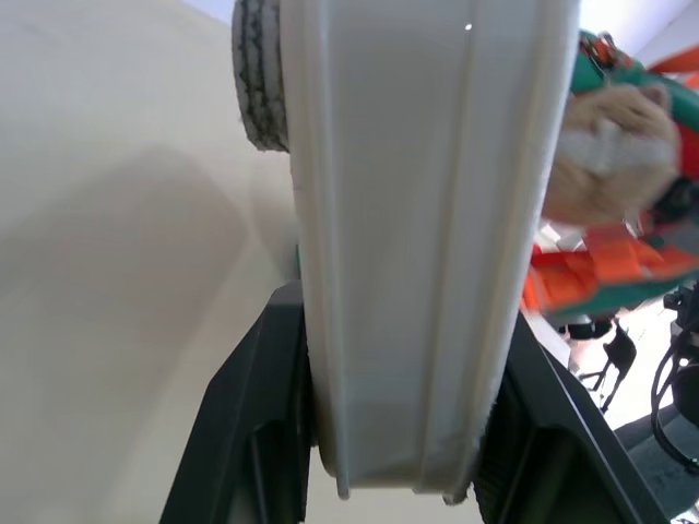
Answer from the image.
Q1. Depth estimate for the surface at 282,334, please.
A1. 6.9 centimetres.

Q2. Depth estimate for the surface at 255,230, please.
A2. 30.7 centimetres.

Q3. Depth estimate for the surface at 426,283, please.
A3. 5.7 centimetres.

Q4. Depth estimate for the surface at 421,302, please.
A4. 5.7 centimetres.

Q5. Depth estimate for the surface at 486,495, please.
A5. 6.6 centimetres.

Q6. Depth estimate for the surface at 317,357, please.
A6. 6.1 centimetres.

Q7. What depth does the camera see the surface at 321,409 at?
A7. 6.4 centimetres.

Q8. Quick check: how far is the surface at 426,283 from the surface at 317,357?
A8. 1.9 centimetres.

